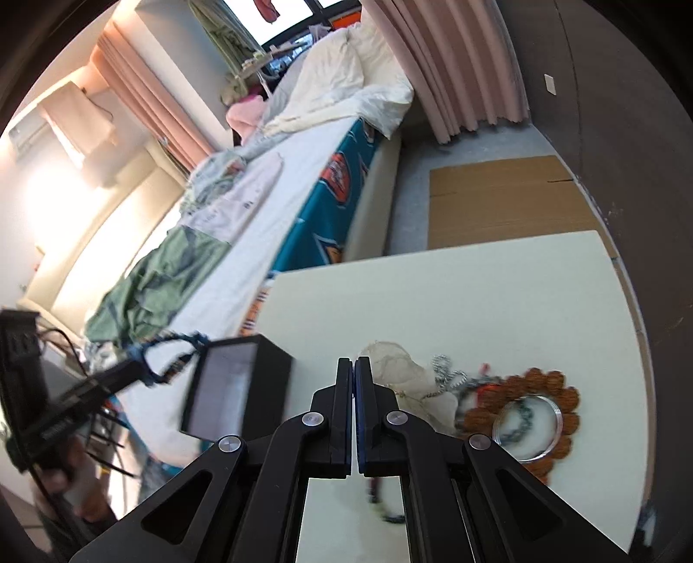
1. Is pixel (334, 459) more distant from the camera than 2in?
yes
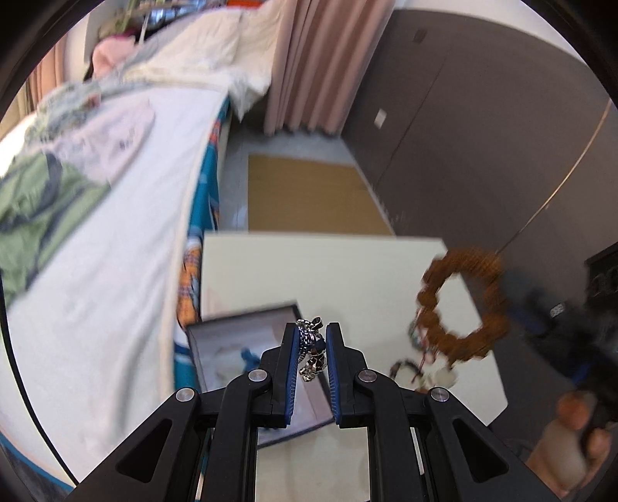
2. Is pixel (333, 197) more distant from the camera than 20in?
yes
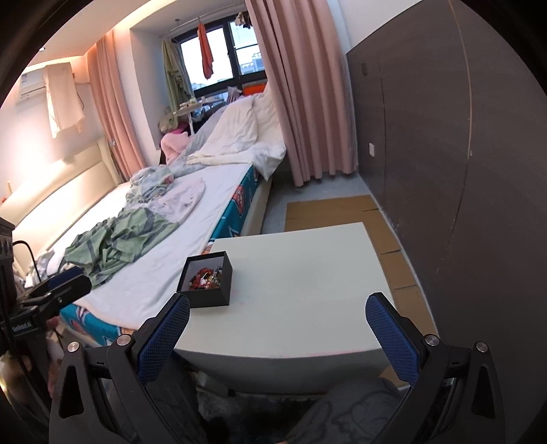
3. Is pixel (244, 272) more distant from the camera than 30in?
no
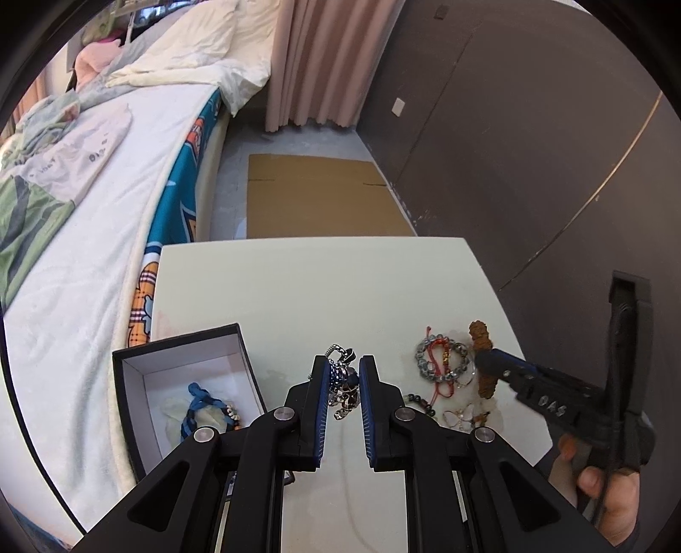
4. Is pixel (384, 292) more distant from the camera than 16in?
no
